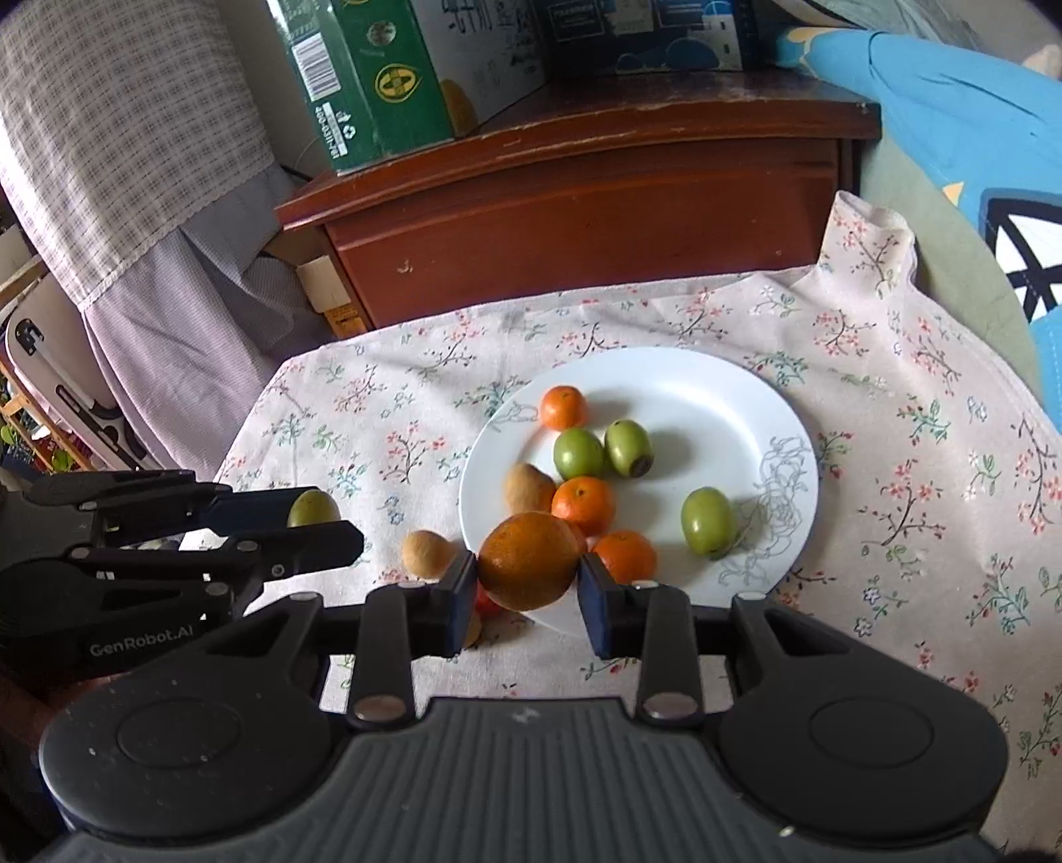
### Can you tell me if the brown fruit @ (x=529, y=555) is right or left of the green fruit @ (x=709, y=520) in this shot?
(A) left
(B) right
A

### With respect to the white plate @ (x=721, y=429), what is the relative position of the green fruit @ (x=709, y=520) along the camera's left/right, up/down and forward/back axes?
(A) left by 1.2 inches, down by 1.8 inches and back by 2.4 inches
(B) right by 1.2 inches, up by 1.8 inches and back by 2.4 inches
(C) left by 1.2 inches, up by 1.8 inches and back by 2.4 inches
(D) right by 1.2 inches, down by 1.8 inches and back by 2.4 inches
A

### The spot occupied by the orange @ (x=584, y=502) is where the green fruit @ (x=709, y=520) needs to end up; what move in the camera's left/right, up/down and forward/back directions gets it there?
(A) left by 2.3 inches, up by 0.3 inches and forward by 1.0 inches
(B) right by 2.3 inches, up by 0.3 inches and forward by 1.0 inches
A

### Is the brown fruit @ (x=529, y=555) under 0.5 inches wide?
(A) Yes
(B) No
B

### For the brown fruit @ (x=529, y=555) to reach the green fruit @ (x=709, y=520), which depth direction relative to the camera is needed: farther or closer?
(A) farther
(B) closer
A

